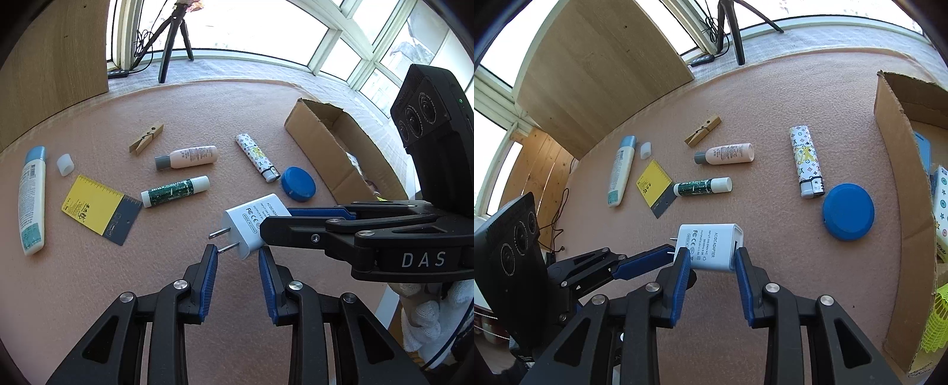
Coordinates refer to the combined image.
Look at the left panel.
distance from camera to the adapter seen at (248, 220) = 12.5 centimeters.
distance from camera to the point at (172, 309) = 6.1 centimeters.
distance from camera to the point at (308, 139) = 26.7 centimeters.
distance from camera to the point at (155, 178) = 18.4 centimeters.
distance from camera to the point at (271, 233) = 11.1 centimeters.
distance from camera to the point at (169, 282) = 13.8 centimeters.
